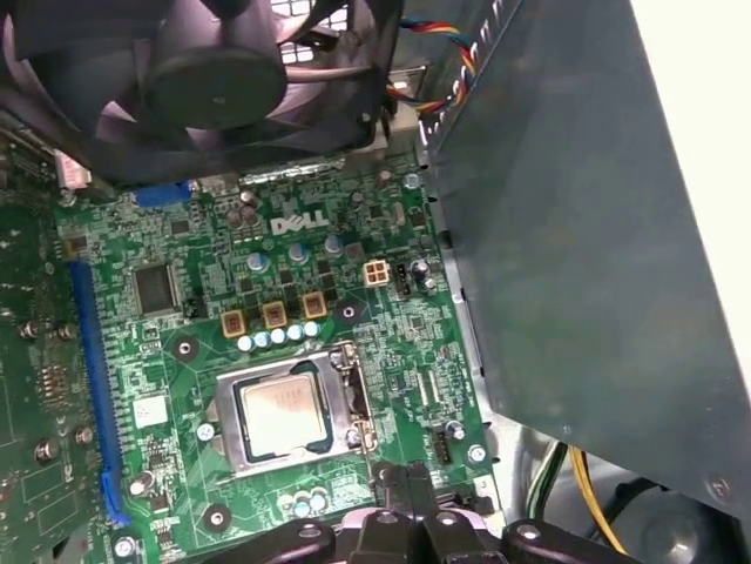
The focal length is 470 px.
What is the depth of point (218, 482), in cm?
20.2
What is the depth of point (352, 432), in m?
0.207
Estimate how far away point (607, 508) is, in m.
0.226
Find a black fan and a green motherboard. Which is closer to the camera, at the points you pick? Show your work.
Black fan: pixel (157, 91), depth ≈ 11.5 cm
Green motherboard: pixel (279, 340), depth ≈ 20.5 cm
Depths: 11.5 < 20.5
Closer to the camera: black fan
